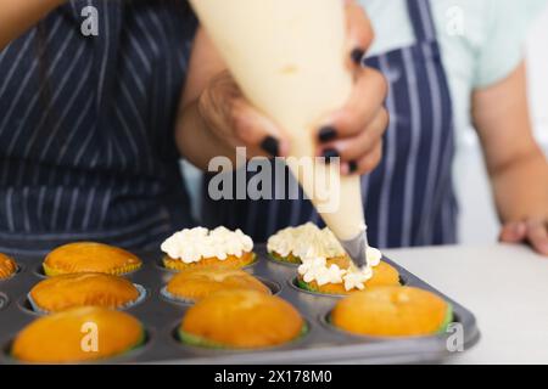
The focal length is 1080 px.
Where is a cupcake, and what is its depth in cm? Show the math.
Position in the image: (78, 337)
Edge pixels: (12, 344), (143, 328)
Size in pixels = √((143 − 12)² + (344 − 328)²) = 132 px
True size ≈ 6.9 cm
Depth = focal length × true size ÷ size in pixels = 1080 × 6.9 ÷ 132 = 56.5 cm
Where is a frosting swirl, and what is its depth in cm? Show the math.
Position in the image: (206, 244)
Edge pixels: (161, 246), (252, 242)
Size in pixels = √((252 − 161)² + (246 − 242)²) = 91 px
True size ≈ 6.4 cm
Depth = focal length × true size ÷ size in pixels = 1080 × 6.4 ÷ 91 = 76.0 cm
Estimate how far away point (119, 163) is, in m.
0.857
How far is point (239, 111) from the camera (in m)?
0.579
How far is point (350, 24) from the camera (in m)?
0.580
